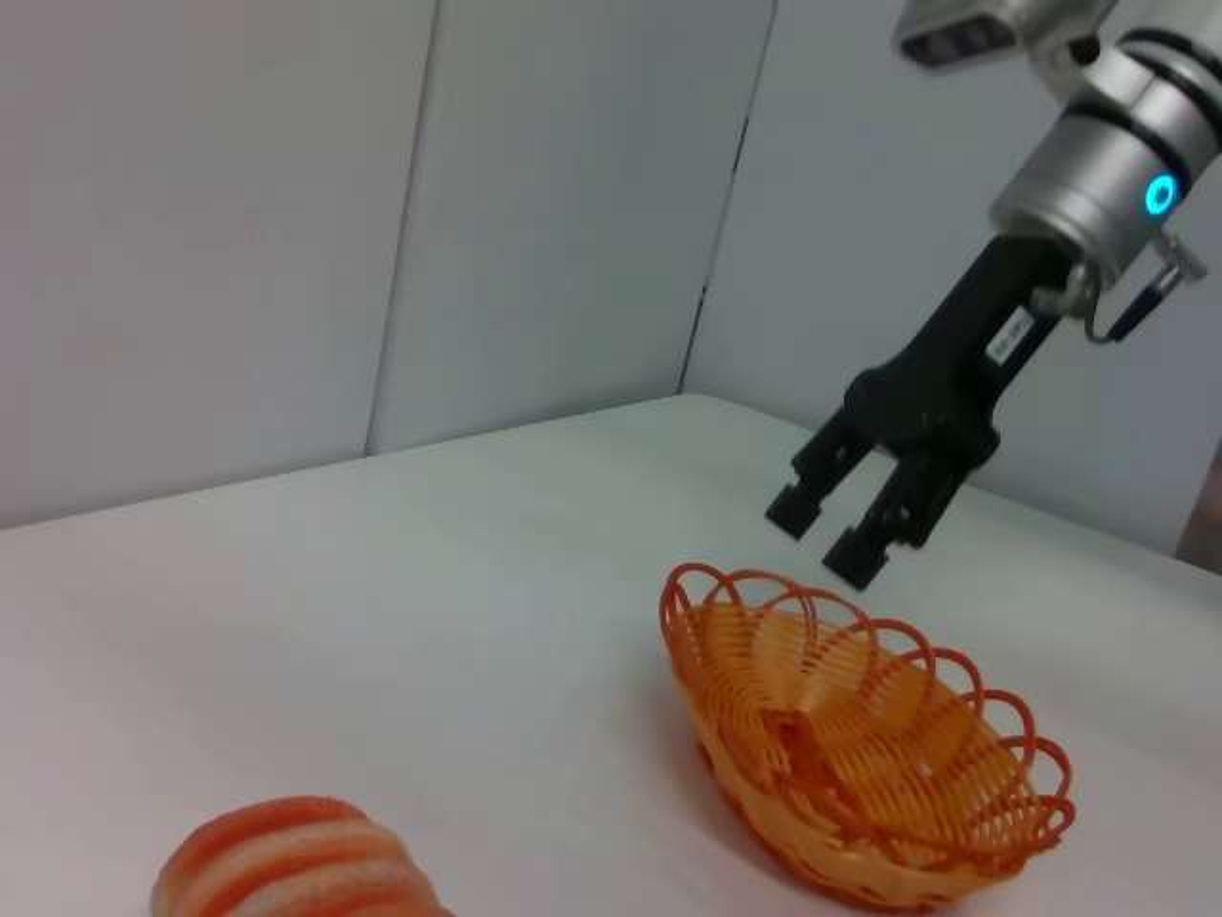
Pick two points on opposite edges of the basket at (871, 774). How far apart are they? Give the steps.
Physical size ≈ 13.6 cm
Edges: (672, 662), (1046, 849)
Apparent size = sqrt((1046 - 672)^2 + (849 - 662)^2) = 418 px
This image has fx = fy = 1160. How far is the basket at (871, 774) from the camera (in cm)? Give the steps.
Distance from the camera = focal length * physical size / apparent size = 1160 * 13.6 / 418 = 37.7 cm
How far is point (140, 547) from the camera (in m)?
0.477
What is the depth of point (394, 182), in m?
0.584
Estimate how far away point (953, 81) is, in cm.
82.3
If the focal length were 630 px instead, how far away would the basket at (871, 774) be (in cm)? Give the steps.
Distance from the camera = focal length * physical size / apparent size = 630 * 13.6 / 418 = 20.5 cm
